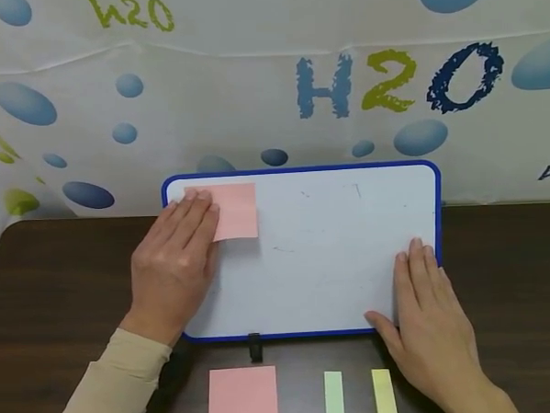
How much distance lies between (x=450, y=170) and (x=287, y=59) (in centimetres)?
32.7

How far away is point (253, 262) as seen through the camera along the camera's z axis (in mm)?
485

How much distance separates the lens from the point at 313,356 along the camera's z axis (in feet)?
1.663

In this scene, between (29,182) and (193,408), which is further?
(29,182)

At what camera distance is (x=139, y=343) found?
403 mm

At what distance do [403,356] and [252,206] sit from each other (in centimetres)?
22.9

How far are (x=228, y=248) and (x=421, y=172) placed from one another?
0.227m

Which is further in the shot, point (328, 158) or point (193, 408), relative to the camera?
point (328, 158)

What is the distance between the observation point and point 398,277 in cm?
46.7

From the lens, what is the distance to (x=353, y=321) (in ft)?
1.612

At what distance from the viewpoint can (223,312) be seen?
484mm

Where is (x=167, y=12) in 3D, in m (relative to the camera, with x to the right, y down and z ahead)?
(-0.094, -0.187, 0.397)

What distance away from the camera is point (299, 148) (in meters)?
0.530

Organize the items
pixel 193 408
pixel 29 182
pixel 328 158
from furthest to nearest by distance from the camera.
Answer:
pixel 29 182 > pixel 328 158 > pixel 193 408

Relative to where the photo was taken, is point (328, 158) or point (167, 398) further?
point (328, 158)

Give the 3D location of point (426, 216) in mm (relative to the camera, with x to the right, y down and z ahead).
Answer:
(164, 12, 480)

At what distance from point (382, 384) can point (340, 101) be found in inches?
13.38

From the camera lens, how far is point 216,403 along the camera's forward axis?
47.0 cm

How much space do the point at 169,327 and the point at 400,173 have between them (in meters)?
0.295

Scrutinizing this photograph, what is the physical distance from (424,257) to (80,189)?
0.449 meters

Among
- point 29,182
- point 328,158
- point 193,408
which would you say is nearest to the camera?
point 193,408

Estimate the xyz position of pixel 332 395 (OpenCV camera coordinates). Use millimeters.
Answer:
(62, 227, 464)

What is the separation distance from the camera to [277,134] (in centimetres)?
51.0
